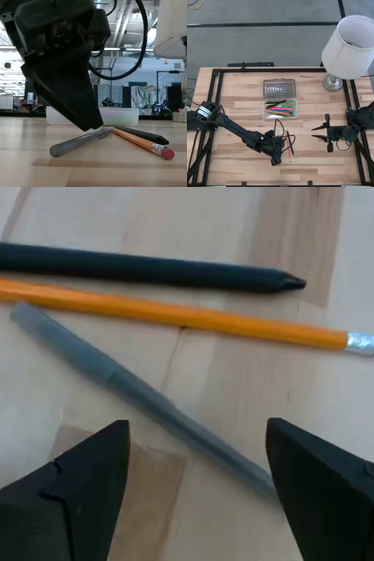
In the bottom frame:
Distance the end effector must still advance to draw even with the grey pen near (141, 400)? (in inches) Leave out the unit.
0.6

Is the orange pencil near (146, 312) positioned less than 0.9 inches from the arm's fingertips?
No

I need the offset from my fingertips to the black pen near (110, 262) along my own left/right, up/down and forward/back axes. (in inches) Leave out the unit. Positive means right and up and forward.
[-1.3, 2.1, 1.4]

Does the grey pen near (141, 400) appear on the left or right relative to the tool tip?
left

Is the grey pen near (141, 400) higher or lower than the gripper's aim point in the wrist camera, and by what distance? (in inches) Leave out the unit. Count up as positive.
0.2

